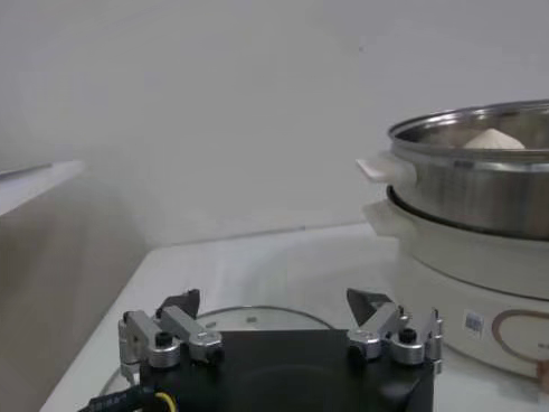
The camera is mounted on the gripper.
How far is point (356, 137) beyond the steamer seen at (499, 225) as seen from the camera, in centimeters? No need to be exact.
around 39 centimeters

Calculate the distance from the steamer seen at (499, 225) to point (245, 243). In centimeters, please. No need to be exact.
around 48 centimeters

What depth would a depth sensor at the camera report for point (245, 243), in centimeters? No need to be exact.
around 72 centimeters

